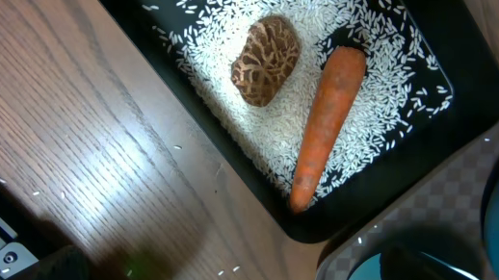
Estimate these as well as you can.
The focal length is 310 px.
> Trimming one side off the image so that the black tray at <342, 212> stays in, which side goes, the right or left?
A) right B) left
B)
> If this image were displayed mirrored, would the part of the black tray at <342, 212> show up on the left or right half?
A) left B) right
A)
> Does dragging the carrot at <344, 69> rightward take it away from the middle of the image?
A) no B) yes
B)
